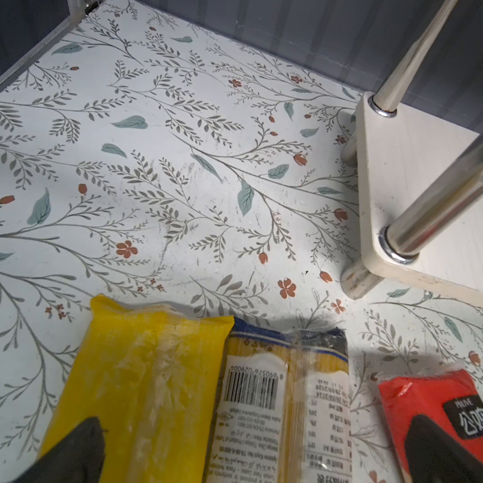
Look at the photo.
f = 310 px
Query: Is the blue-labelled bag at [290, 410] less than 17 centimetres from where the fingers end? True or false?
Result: True
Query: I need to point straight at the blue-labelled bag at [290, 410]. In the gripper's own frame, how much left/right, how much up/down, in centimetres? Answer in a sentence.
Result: The in-plane displacement from the gripper axis to the blue-labelled bag at [290, 410] amounts to 2.3 centimetres right and 7.1 centimetres down.
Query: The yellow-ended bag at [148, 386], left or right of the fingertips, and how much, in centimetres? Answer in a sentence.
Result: Relative to the jaws, the side-to-side position of the yellow-ended bag at [148, 386] is 5.6 centimetres left.
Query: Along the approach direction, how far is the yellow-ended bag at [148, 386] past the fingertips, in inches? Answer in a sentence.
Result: Depth-wise, along the approach, the yellow-ended bag at [148, 386] lies in front of the fingers by 2.3 inches.
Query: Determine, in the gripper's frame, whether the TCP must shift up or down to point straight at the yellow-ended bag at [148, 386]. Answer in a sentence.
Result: In the gripper's own frame, the vertical direction toward the yellow-ended bag at [148, 386] is down.
